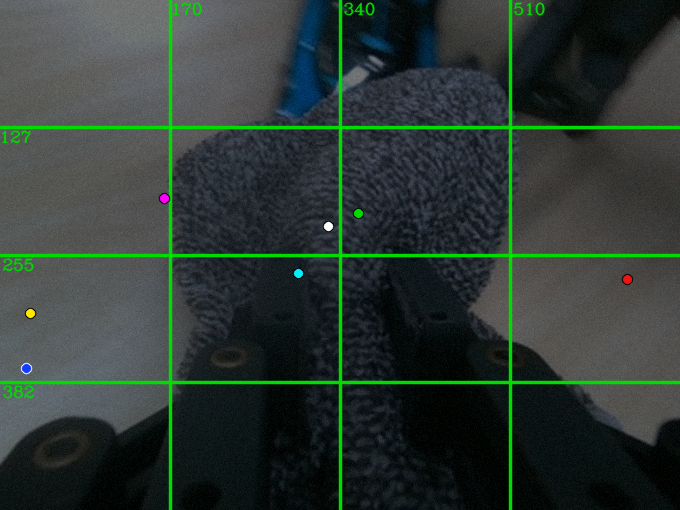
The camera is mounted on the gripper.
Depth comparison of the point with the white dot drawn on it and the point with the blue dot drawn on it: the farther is the point with the blue dot drawn on it.
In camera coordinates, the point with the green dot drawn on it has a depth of 0.09 m.
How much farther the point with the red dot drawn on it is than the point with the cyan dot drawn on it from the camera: 0.14 m.
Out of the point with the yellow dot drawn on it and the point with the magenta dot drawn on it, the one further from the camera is the point with the magenta dot drawn on it.
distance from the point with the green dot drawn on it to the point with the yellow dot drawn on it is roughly 0.12 m
